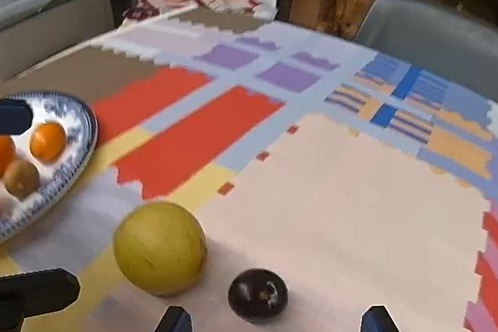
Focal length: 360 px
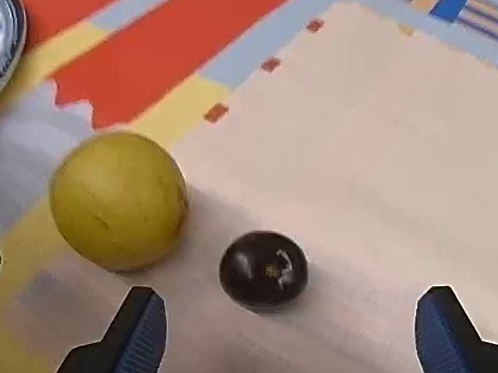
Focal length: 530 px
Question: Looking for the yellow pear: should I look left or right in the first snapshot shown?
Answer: left

